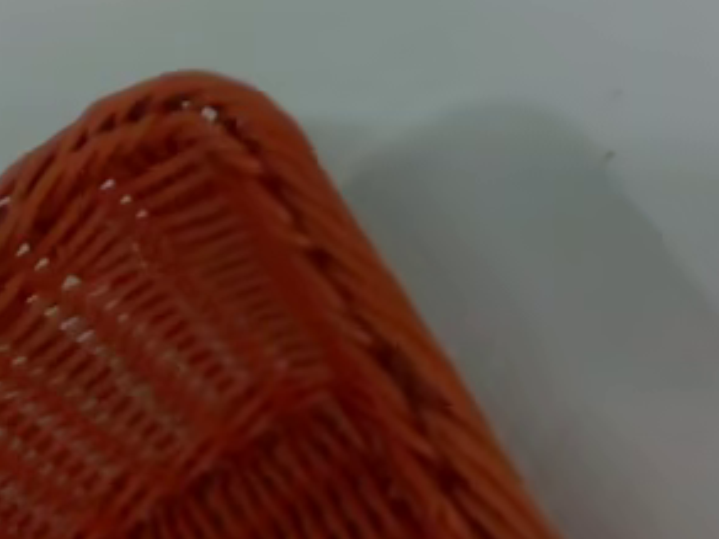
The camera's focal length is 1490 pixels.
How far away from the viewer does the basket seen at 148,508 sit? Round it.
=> It's 0.39 metres away.
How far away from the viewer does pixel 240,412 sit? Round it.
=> It's 0.38 metres away.
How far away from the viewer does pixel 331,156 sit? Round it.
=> It's 0.39 metres away.
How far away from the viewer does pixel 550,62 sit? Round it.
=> It's 0.37 metres away.
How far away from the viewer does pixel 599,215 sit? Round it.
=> It's 0.35 metres away.
